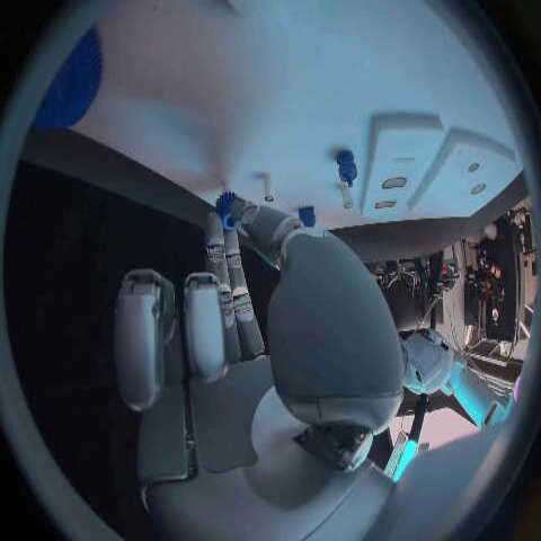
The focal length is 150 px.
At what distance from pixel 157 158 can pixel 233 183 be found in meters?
0.071

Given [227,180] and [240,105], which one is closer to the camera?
[240,105]

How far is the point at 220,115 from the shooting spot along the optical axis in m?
0.070

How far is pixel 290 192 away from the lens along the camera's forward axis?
14.7 cm

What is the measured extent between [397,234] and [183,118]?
0.350m

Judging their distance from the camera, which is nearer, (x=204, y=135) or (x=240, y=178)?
(x=204, y=135)

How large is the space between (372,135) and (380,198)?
7.7 centimetres

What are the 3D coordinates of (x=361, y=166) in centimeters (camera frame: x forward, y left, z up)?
(10.0, -7.8, 6.9)

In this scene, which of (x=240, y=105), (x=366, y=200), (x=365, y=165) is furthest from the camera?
(x=366, y=200)

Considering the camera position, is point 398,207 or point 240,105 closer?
point 240,105

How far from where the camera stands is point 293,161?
0.107 m

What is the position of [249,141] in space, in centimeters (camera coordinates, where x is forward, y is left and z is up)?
(9.0, 1.2, 7.1)

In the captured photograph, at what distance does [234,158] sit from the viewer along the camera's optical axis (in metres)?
0.104

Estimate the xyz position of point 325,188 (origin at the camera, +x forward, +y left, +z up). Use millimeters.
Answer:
(137, -58, 65)

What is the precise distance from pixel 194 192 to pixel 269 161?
0.083 metres

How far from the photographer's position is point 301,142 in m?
0.090

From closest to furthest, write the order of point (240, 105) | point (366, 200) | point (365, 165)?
point (240, 105) < point (365, 165) < point (366, 200)

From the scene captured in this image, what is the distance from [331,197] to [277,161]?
0.076 meters

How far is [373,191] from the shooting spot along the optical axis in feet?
0.384

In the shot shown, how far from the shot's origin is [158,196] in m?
0.148

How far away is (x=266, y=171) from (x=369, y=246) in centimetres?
31.8

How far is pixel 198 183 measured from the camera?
127mm

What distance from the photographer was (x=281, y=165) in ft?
0.366
